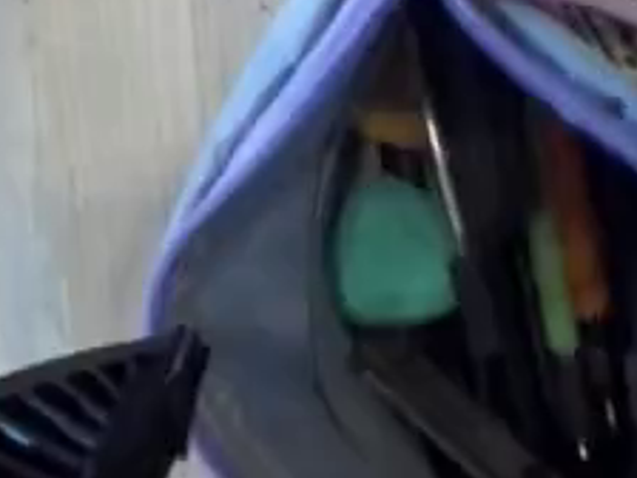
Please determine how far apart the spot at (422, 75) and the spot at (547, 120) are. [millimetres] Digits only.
33

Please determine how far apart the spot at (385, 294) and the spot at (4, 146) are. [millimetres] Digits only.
125

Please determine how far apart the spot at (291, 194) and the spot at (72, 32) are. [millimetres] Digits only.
112

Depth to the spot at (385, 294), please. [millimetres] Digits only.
274

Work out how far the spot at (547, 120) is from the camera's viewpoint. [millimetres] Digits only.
254

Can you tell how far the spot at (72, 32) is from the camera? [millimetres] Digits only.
307

